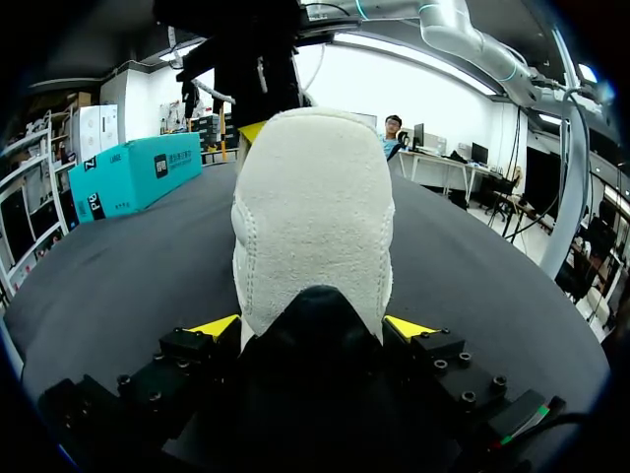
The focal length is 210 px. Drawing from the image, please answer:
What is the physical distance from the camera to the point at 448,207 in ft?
1.175

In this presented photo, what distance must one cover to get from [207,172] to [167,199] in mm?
298

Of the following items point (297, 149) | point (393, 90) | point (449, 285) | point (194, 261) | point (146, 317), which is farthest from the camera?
point (393, 90)

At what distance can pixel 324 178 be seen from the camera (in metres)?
0.071

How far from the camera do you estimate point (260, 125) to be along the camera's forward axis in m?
0.123

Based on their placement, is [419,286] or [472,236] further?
[472,236]

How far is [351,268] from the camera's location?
7.4cm

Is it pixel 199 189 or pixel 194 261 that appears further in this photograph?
pixel 199 189

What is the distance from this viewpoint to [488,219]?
2547 millimetres

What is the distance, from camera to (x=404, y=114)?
9.072ft

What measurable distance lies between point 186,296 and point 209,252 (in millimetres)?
68

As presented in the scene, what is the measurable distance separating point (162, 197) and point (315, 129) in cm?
49.8

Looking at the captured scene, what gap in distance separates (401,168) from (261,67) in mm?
3367

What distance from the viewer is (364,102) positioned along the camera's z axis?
2.641 meters

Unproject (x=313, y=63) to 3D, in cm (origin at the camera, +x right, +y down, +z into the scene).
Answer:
(0.3, -264.0, 224.9)

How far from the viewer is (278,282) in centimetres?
7.5

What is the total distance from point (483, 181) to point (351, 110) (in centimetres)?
315.4

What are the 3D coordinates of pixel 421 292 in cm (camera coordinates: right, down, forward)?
(9.2, 4.3, 15.6)

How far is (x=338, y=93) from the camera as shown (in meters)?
2.539

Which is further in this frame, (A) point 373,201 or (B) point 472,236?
(B) point 472,236

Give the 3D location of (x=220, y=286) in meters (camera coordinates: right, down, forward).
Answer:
(-0.078, 0.037, 0.159)

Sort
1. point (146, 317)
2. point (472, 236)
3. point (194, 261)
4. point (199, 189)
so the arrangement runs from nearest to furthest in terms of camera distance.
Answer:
1. point (146, 317)
2. point (194, 261)
3. point (472, 236)
4. point (199, 189)

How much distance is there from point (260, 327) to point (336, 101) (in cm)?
332.9
